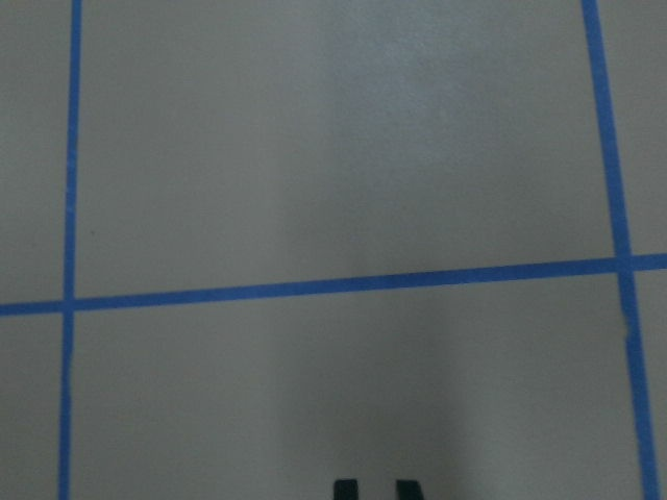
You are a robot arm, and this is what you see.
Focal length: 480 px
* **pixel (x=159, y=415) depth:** 35.4 cm
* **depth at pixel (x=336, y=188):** 34.7 cm
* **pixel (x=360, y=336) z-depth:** 33.2 cm
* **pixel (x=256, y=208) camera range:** 35.8 cm
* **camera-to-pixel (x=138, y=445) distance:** 35.4 cm
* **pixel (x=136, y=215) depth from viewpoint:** 37.6 cm
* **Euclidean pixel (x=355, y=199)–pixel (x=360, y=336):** 9.7 cm
